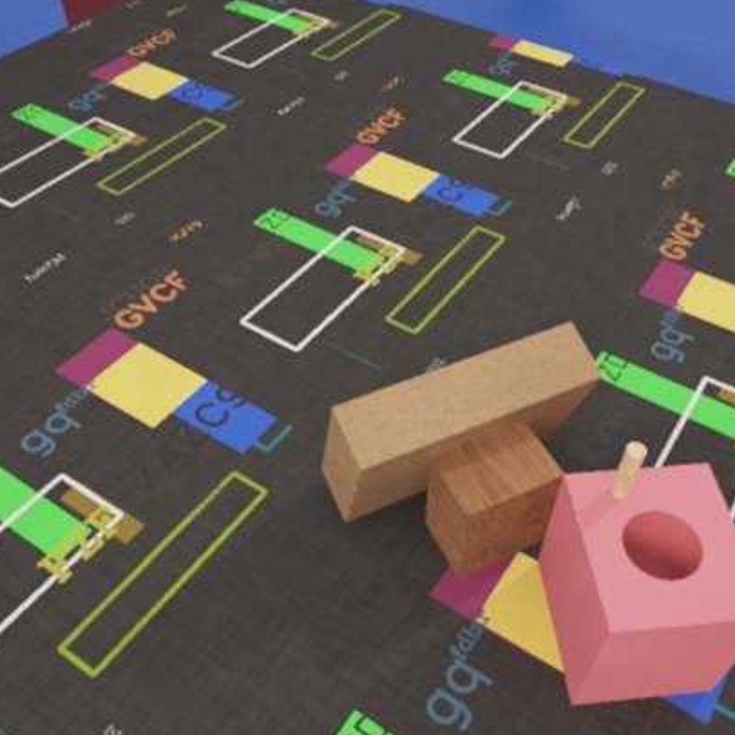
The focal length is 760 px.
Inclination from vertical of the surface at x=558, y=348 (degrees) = 72°
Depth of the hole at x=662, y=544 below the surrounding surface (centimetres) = 3.5 cm
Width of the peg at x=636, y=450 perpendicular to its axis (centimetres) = 0.8 cm
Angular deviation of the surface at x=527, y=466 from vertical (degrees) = 90°
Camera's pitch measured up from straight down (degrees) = 44°
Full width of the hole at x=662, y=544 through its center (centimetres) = 3.3 cm
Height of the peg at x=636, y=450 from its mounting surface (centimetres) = 2.9 cm
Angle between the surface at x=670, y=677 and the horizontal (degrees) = 90°
